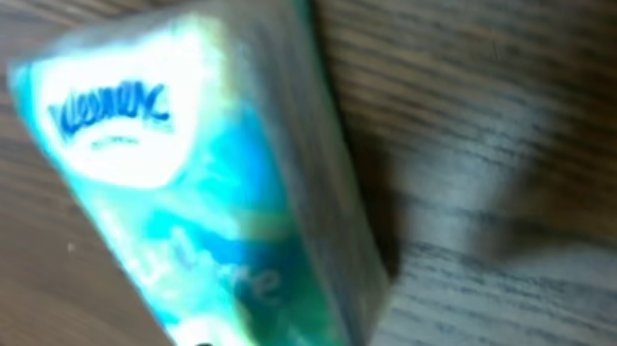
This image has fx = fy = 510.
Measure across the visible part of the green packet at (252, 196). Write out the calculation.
True size ≈ 5.0 cm
Endpoints: (105, 238), (351, 169)
Apparent size = √((351 - 105)² + (238 - 169)²) = 255 px
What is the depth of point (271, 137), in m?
0.079
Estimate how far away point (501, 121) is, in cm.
8.6
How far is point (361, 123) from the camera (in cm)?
9.7
